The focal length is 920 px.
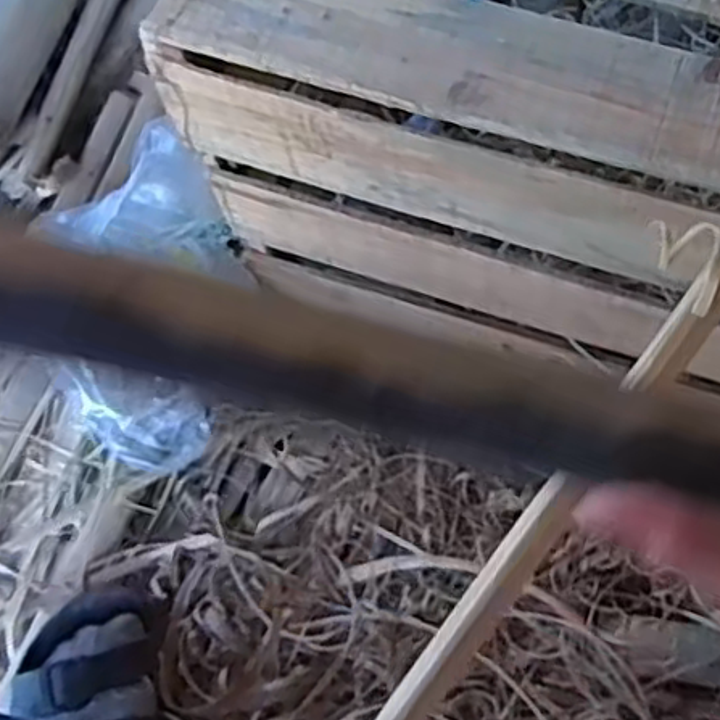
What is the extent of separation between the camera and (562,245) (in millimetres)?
566

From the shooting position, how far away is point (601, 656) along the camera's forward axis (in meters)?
0.650

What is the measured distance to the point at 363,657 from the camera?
72.5 cm

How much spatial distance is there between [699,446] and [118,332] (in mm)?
173

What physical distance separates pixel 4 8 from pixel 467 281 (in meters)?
0.585

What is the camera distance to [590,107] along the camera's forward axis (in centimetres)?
50.5

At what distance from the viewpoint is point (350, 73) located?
54.0cm

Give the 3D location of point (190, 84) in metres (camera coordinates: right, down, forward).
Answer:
(-0.107, -0.178, 0.593)

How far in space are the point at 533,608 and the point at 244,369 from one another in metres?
0.466

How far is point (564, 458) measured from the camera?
10.56 inches

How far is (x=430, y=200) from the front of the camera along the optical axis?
0.592 m

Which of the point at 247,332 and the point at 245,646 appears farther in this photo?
the point at 245,646

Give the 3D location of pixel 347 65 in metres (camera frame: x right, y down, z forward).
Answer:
(-0.008, -0.178, 0.542)

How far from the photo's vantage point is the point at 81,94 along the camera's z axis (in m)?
0.971

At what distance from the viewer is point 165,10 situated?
57.4cm

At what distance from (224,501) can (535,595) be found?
0.944 feet

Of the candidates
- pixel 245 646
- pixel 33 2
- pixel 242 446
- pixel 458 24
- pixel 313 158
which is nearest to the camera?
pixel 458 24

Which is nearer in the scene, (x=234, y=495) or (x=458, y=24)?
(x=458, y=24)

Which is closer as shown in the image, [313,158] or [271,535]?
[313,158]

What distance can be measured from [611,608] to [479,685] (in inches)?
4.35

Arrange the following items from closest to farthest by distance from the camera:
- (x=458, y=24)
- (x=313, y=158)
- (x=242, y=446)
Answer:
1. (x=458, y=24)
2. (x=313, y=158)
3. (x=242, y=446)

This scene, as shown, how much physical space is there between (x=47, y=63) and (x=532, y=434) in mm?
837

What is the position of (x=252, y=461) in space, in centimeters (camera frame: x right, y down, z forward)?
(-9.0, 8.5, 84.5)
